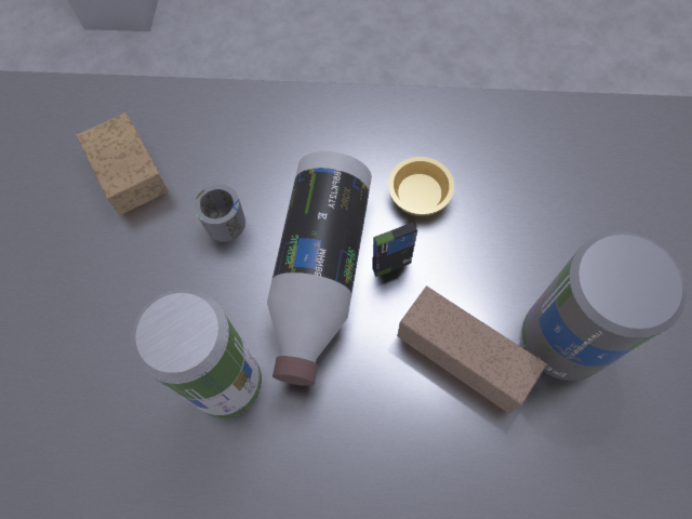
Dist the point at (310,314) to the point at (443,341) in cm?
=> 9.5 centimetres.
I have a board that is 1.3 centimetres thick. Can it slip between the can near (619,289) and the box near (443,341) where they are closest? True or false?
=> False.
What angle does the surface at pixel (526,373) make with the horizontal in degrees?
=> 0°.
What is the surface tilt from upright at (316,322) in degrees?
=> 52°.
